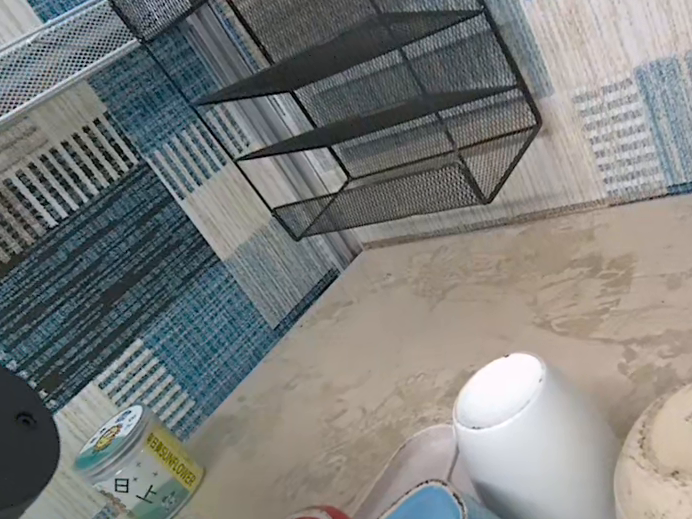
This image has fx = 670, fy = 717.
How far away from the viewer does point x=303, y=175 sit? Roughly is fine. 946 mm
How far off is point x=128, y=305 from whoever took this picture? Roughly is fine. 870 mm
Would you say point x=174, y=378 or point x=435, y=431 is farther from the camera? point x=174, y=378
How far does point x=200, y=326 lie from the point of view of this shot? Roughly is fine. 916 mm
